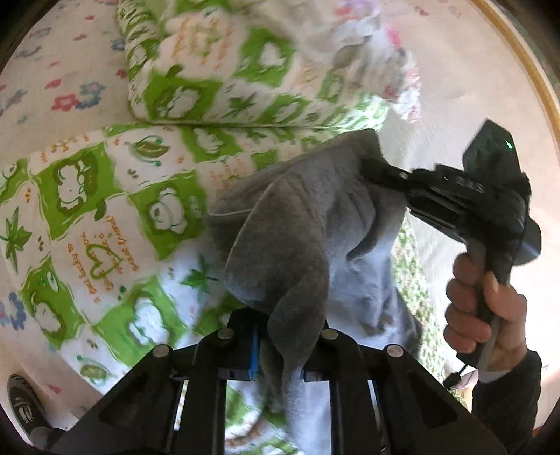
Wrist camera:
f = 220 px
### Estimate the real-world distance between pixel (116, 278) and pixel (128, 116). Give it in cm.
Approximately 9.8 cm.

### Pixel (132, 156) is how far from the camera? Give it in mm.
Around 90 mm.

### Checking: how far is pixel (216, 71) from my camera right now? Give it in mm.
Its depth is about 89 mm.

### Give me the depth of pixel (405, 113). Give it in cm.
Close to 27.7 cm.

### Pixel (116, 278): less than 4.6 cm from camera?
No

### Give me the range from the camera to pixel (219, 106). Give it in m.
0.116 m from the camera.

